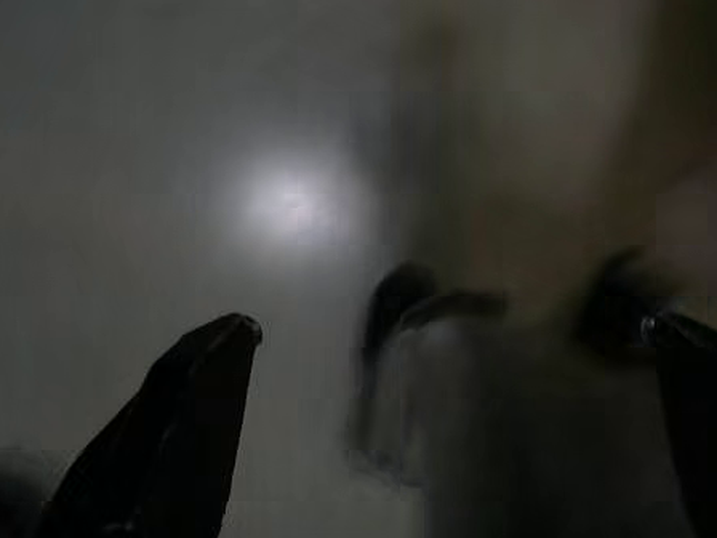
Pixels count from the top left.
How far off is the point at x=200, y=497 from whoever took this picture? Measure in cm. From the lens, the point at x=200, y=497 is about 8.8 cm away.
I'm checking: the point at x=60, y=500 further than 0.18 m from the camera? No
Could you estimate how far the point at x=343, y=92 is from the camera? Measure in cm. Looking through the camera, the point at x=343, y=92 is about 58.9 cm away.
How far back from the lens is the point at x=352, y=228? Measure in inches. Along the camera's viewing axis, the point at x=352, y=228 is 23.5 in out.
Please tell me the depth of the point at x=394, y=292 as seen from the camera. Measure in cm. Measured from the camera, the point at x=394, y=292 is 59.4 cm away.
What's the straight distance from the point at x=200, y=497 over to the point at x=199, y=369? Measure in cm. The distance of the point at x=200, y=497 from the point at x=199, y=369 is about 1.7 cm.
